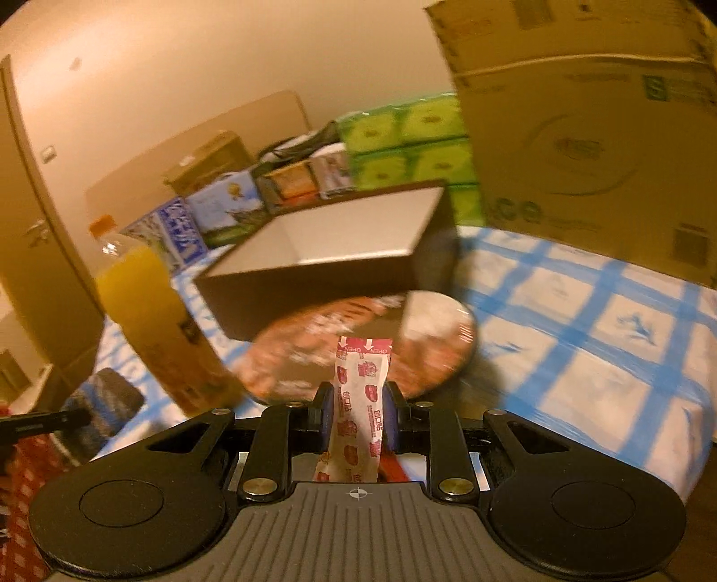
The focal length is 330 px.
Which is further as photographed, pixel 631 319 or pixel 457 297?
pixel 457 297

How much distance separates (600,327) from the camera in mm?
290

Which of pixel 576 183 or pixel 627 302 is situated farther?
pixel 576 183

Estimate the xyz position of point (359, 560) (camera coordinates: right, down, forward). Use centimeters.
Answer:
(0.0, 3.7, 4.0)

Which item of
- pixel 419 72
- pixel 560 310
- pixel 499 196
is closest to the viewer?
pixel 560 310

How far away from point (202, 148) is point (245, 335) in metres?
1.407

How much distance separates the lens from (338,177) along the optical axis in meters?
0.728

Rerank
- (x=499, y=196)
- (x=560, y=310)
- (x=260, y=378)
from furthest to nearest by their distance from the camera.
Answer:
(x=499, y=196), (x=560, y=310), (x=260, y=378)

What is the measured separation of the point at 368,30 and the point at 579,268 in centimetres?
134.5

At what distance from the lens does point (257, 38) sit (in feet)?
4.855

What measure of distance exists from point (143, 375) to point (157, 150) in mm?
1464

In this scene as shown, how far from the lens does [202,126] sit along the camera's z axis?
1.497 meters

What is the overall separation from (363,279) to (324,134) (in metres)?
1.452

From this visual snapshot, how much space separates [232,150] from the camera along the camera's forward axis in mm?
1460

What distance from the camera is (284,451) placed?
0.070 meters

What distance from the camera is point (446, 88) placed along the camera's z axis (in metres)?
1.010

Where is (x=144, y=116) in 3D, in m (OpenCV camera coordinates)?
(-1.153, -1.046, 1.329)

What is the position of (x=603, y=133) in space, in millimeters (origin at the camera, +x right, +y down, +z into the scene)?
(295, -209, 277)

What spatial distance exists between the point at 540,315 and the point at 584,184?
0.642ft

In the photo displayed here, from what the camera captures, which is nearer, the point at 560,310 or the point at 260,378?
the point at 260,378

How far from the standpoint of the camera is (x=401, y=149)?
57.0 cm

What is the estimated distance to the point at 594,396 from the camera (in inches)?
9.26

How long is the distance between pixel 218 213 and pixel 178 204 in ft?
0.471
